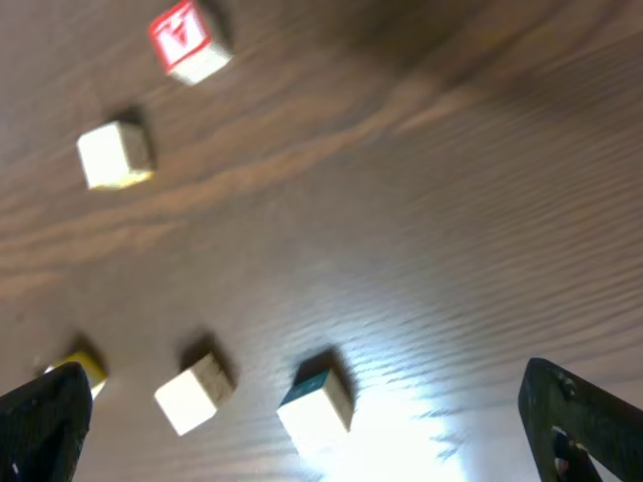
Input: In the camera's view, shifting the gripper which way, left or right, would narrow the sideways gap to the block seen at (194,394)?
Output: left
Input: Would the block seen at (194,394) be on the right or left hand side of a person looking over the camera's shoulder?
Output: left
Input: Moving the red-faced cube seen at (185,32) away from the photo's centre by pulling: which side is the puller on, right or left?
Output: left
